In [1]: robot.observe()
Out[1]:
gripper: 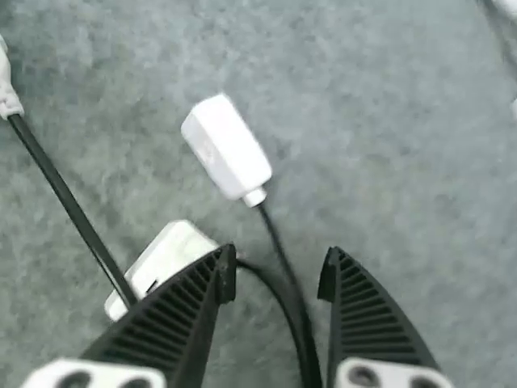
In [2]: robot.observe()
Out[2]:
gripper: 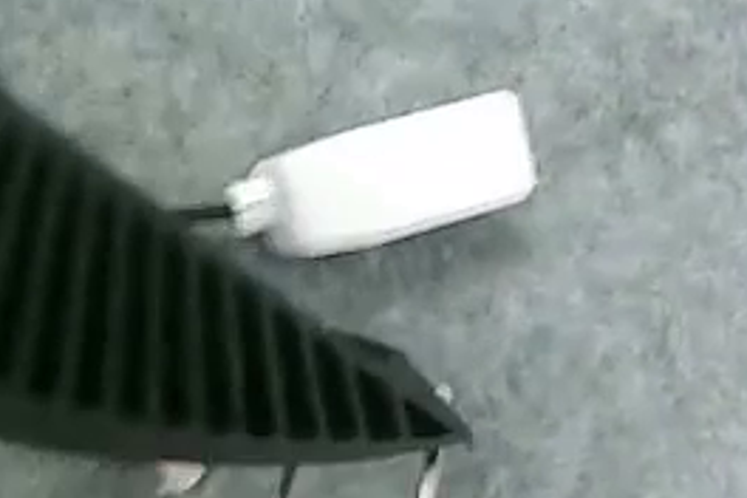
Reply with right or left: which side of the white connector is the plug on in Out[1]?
Right.
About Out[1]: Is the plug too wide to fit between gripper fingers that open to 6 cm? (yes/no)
No.
